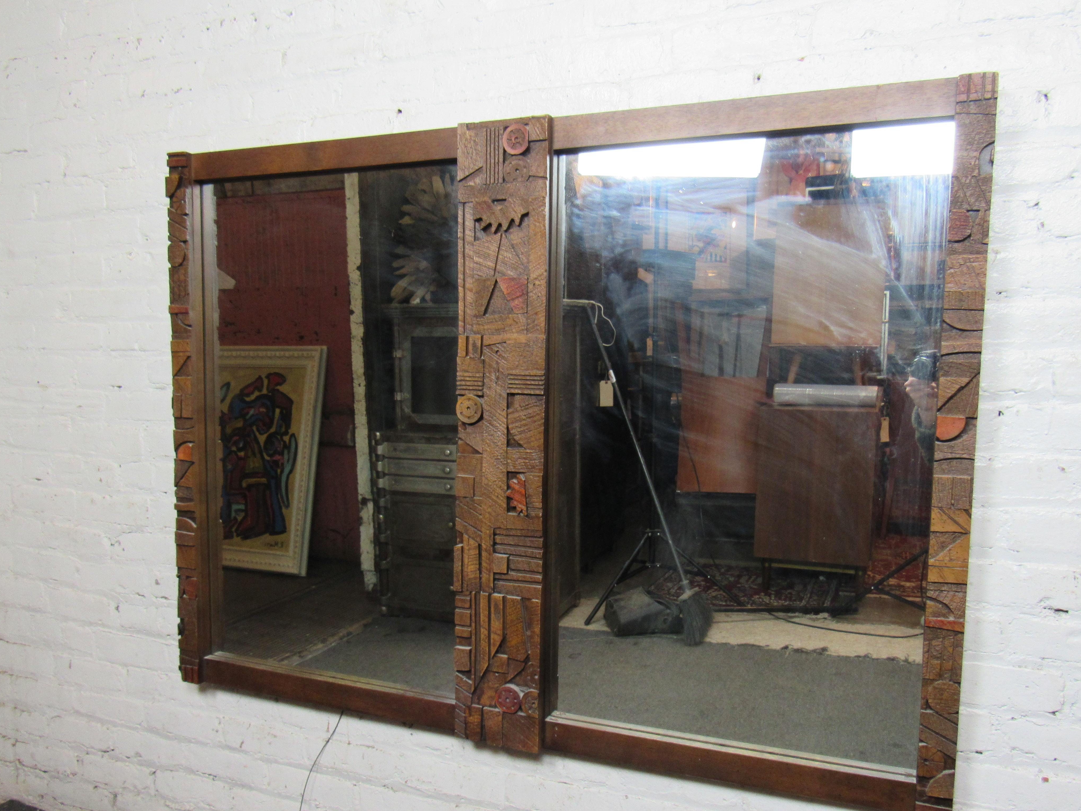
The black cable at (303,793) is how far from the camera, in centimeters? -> The depth is 202.3cm.
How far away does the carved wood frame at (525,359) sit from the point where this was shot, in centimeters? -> About 171.5cm.
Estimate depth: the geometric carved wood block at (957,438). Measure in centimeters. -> Looks like 150.5cm.
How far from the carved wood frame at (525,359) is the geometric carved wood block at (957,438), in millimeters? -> They're about 673mm apart.
